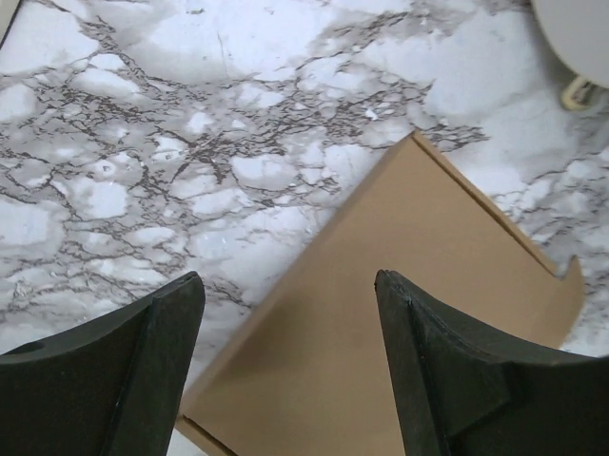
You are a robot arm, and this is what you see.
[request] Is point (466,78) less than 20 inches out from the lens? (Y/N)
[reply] Y
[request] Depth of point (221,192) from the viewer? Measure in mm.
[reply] 221 millimeters
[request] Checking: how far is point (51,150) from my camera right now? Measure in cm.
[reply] 20.2 centimeters
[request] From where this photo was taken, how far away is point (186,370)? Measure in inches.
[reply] 5.0 inches
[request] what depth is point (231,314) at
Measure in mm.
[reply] 215 millimeters
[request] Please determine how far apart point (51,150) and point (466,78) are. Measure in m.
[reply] 0.274 meters
